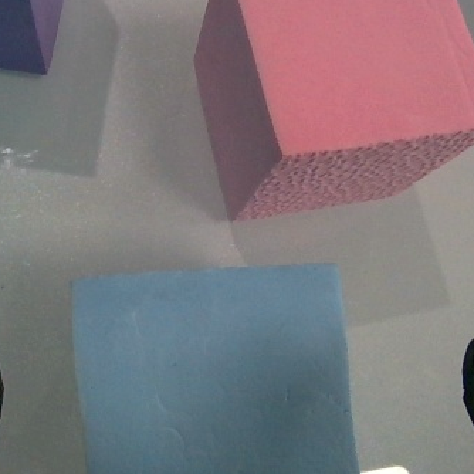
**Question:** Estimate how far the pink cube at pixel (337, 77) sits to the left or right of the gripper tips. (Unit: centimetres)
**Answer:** Should be 3.4 centimetres right.

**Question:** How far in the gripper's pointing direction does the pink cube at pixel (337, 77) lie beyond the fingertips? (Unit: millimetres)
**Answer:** Around 62 millimetres to go.

